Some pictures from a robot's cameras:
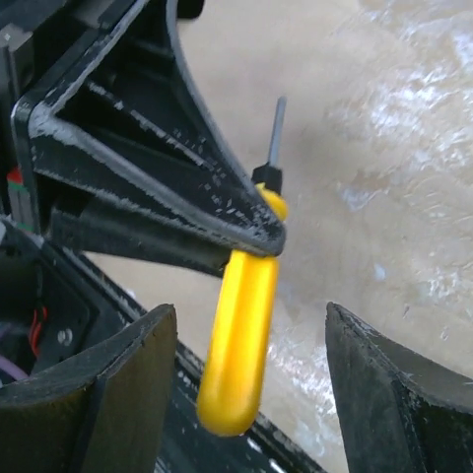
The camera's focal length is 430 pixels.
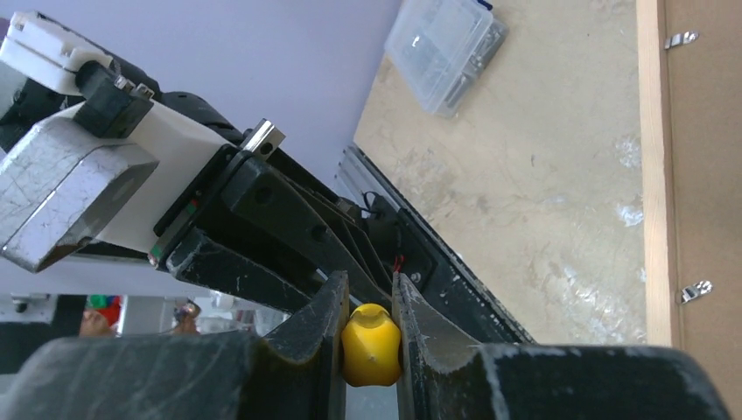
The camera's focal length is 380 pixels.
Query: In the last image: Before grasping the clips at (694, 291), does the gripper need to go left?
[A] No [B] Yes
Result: [A] No
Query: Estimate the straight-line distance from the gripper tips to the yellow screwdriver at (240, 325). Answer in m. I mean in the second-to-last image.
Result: 0.023 metres
